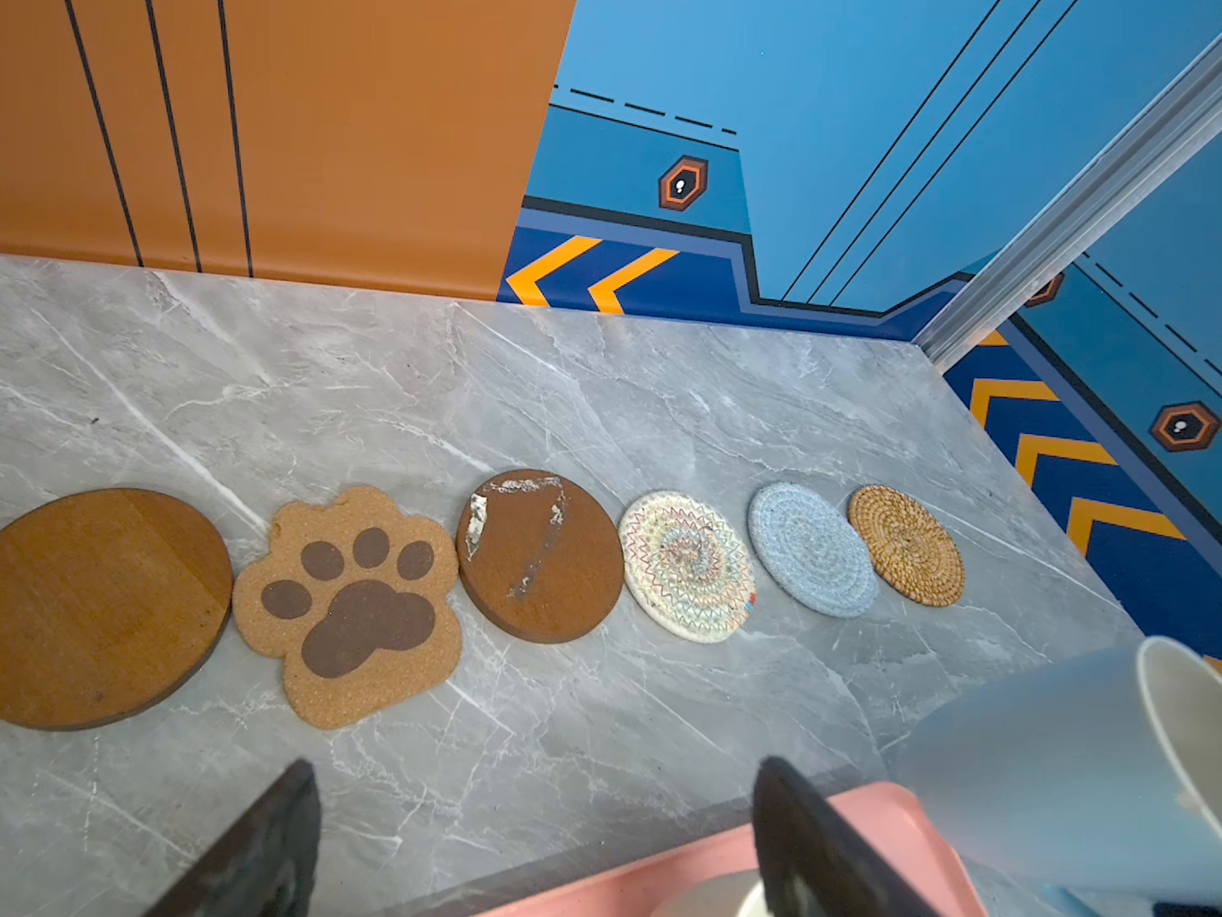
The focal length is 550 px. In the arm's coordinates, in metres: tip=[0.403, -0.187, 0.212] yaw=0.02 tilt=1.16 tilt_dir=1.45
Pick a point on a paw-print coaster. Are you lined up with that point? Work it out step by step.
Paw-print coaster: at (342, 607)
Spot straight below the gripper: (392, 890)
Offset right in the picture: about -0.044 m
Offset up in the picture: about 0.114 m
Picture right, in the arm's axes = (cos(yaw), sin(yaw)) = (cos(0.02), sin(0.02)) = (1.000, 0.020)
Picture up, in the arm's axes = (-sin(yaw), cos(yaw)) = (-0.020, 1.000)
Move = offset right * picture right + offset up * picture up = -0.044 * (1.000, 0.020) + 0.114 * (-0.020, 1.000) = (-0.046, 0.113) m
Target = tip + move = (0.403, -0.187) + (-0.046, 0.113) = (0.357, -0.074) m
Distance to move = sqrt((-0.046)^2 + 0.113^2) = 0.122 m
Lined up (within 0.02 m)? 0.122 >= 0.02, so no
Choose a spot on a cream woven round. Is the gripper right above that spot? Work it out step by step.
Cream woven round: at (687, 566)
Spot straight below the gripper: (392, 890)
Offset right in the picture: about 0.170 m
Offset up in the picture: about 0.171 m
Picture right, in the arm's axes = (cos(yaw), sin(yaw)) = (cos(0.02), sin(0.02)) = (1.000, 0.020)
Picture up, in the arm's axes = (-sin(yaw), cos(yaw)) = (-0.020, 1.000)
Move = offset right * picture right + offset up * picture up = 0.170 * (1.000, 0.020) + 0.171 * (-0.020, 1.000) = (0.167, 0.174) m
Target = tip + move = (0.403, -0.187) + (0.167, 0.174) = (0.570, -0.013) m
Distance to move = sqrt(0.167^2 + 0.174^2) = 0.241 m
Lined up (within 0.02 m)? 0.241 >= 0.02, so no
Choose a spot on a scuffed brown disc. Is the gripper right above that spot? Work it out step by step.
Scuffed brown disc: at (85, 611)
Spot straight below the gripper: (392, 890)
Offset right in the picture: about -0.153 m
Offset up in the picture: about 0.095 m
Picture right, in the arm's axes = (cos(yaw), sin(yaw)) = (cos(0.02), sin(0.02)) = (1.000, 0.020)
Picture up, in the arm's axes = (-sin(yaw), cos(yaw)) = (-0.020, 1.000)
Move = offset right * picture right + offset up * picture up = -0.153 * (1.000, 0.020) + 0.095 * (-0.020, 1.000) = (-0.155, 0.092) m
Target = tip + move = (0.403, -0.187) + (-0.155, 0.092) = (0.248, -0.095) m
Distance to move = sqrt((-0.155)^2 + 0.092^2) = 0.180 m
Lined up (within 0.02 m)? 0.180 >= 0.02, so no
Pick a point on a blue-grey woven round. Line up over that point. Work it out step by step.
Blue-grey woven round: at (814, 553)
Spot straight below the gripper: (392, 890)
Offset right in the picture: about 0.284 m
Offset up in the picture: about 0.199 m
Picture right, in the arm's axes = (cos(yaw), sin(yaw)) = (cos(0.02), sin(0.02)) = (1.000, 0.020)
Picture up, in the arm's axes = (-sin(yaw), cos(yaw)) = (-0.020, 1.000)
Move = offset right * picture right + offset up * picture up = 0.284 * (1.000, 0.020) + 0.199 * (-0.020, 1.000) = (0.280, 0.205) m
Target = tip + move = (0.403, -0.187) + (0.280, 0.205) = (0.683, 0.018) m
Distance to move = sqrt(0.280^2 + 0.205^2) = 0.347 m
Lined up before moving (within 0.02 m)? 0.347 >= 0.02, so no
